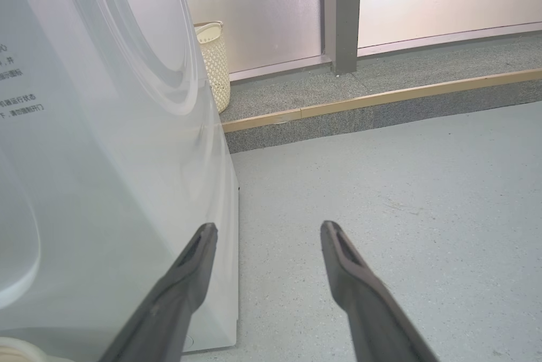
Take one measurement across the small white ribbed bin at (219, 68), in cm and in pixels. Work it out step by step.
Physical size ≈ 24.5 cm
Edges: (207, 22), (228, 103)
Size in the image = √((228 - 207)² + (103 - 22)²) = 84 px
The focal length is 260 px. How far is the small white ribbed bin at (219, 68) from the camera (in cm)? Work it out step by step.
Distance from the camera = focal length · physical size / size in the image = 260 · 24.5 / 84 = 75.8 cm
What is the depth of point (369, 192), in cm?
69.1
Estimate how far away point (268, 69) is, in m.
1.041
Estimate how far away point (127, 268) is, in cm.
25.9
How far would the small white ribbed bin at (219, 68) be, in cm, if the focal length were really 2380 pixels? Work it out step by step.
Distance from the camera = focal length · physical size / size in the image = 2380 · 24.5 / 84 = 694.2 cm
